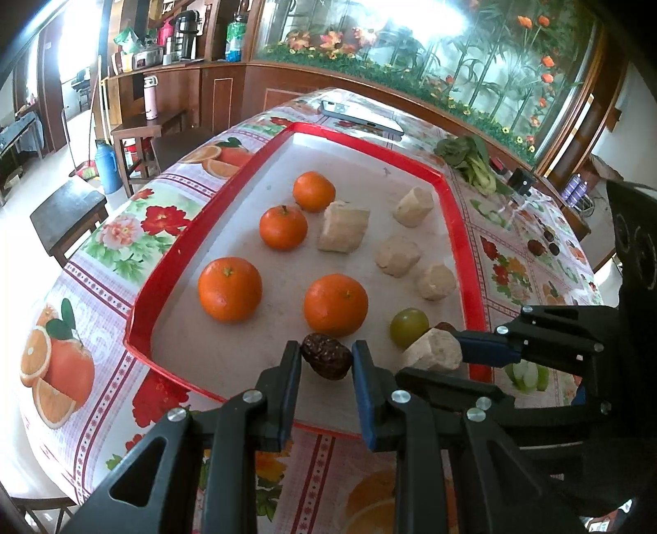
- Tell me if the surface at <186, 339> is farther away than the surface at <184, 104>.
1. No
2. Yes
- 1. No
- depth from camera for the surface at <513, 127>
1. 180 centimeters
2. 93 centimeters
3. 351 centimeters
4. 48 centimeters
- 2. 93 centimeters
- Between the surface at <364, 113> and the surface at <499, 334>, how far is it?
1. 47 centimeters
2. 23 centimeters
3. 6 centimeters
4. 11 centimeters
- 1. 47 centimeters
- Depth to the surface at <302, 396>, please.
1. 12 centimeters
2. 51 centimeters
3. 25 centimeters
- 1. 12 centimeters
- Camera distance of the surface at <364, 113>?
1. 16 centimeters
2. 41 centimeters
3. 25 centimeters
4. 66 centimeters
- 2. 41 centimeters
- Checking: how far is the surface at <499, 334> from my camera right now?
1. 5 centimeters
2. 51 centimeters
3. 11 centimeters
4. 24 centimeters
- 3. 11 centimeters
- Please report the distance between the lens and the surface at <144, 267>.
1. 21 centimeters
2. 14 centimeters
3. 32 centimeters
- 2. 14 centimeters
